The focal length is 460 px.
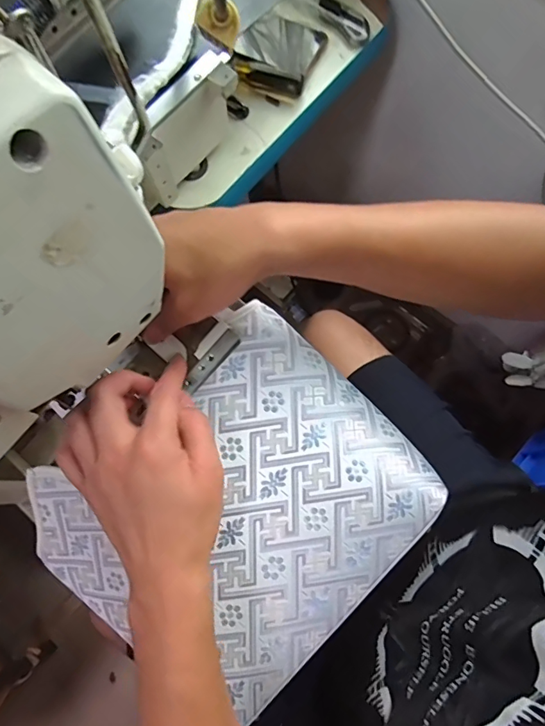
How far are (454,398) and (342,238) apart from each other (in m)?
0.914

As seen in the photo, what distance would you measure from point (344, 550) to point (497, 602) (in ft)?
0.357

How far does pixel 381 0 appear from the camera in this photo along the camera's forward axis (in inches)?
24.99

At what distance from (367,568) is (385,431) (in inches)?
4.24

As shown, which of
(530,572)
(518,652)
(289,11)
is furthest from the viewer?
(289,11)

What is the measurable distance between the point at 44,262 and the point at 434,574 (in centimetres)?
35.7

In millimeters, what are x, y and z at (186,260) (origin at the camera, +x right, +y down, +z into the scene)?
(-56, -67, 306)

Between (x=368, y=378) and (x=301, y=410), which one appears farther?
(x=368, y=378)

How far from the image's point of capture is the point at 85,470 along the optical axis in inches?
12.37

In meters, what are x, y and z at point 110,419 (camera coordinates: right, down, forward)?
(-0.108, 0.038, 0.307)

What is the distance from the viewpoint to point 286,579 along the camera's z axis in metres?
0.351

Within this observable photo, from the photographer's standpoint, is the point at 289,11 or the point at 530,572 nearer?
the point at 530,572

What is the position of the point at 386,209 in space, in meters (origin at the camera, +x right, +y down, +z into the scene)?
(0.076, -0.103, 0.315)

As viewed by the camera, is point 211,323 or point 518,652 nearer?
point 518,652

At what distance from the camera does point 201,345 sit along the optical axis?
37.4 centimetres

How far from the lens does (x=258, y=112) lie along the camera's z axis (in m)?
0.607

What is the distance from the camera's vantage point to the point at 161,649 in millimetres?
285

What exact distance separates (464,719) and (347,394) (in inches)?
8.77

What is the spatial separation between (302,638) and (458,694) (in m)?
0.125

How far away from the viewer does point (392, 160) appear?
85.6 cm

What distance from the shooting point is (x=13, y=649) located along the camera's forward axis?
3.478ft

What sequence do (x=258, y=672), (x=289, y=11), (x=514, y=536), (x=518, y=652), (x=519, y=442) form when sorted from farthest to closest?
(x=519, y=442), (x=289, y=11), (x=258, y=672), (x=514, y=536), (x=518, y=652)

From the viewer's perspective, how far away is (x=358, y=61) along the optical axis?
0.618m
